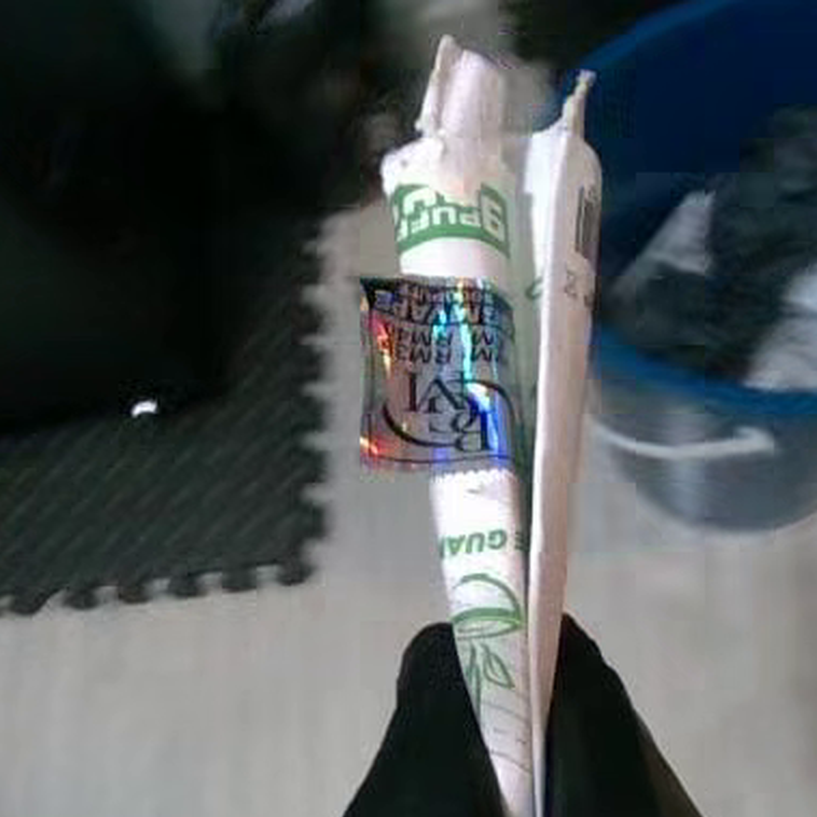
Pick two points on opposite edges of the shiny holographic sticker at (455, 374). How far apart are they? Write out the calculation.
Real span ≈ 1.5 cm
Edge pixels: (367, 374), (514, 374)
Apparent span = 514 - 367 = 147 px
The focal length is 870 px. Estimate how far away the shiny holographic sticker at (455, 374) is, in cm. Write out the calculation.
Depth = focal length * real span / apparent span = 870 * 1.5 / 147 = 8.9 cm
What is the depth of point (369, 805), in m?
0.07
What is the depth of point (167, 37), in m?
0.86
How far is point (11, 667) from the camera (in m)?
0.85
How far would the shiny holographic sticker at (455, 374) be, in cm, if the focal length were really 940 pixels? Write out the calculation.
Depth = focal length * real span / apparent span = 940 * 1.5 / 147 = 9.6 cm
